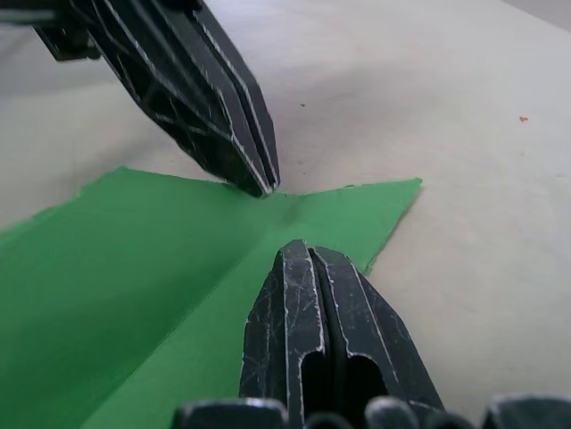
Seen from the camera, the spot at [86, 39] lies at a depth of 11.0 centimetres.
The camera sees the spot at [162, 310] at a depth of 9.7 centimetres.
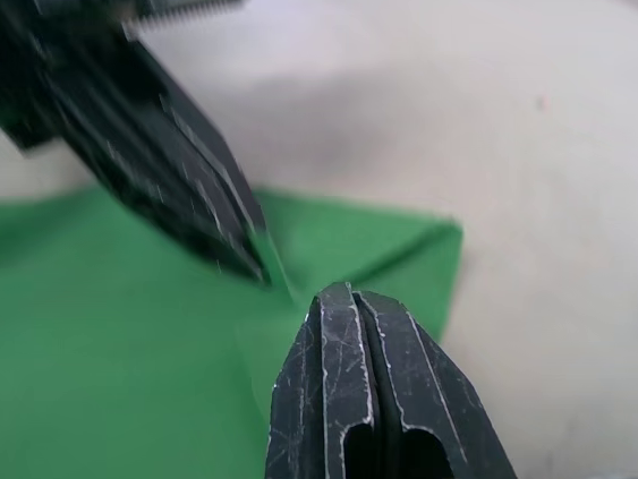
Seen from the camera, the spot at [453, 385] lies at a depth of 6.5 centimetres.
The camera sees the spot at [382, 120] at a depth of 18.4 centimetres.
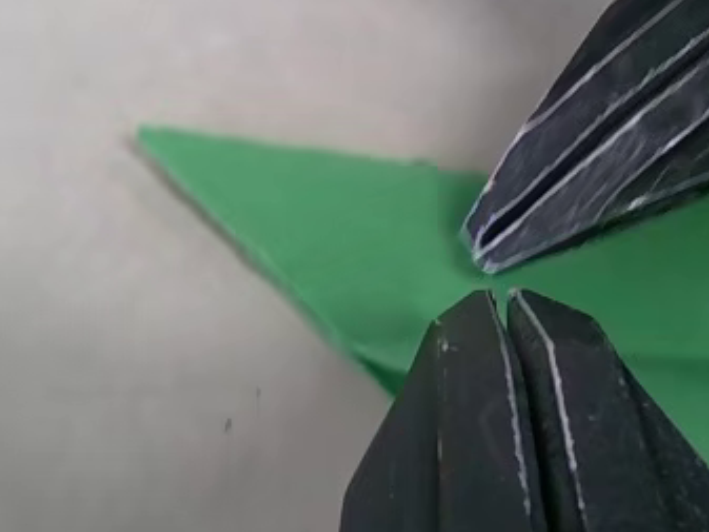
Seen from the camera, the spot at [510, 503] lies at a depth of 6.1 centimetres.
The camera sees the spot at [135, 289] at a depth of 11.9 centimetres.
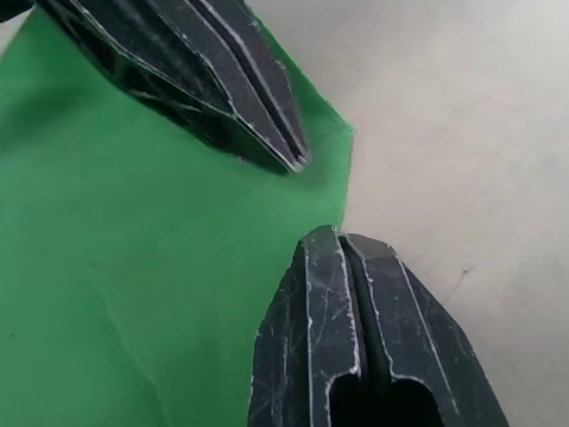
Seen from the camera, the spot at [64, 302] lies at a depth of 10.1 centimetres.
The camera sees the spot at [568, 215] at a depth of 10.4 centimetres.
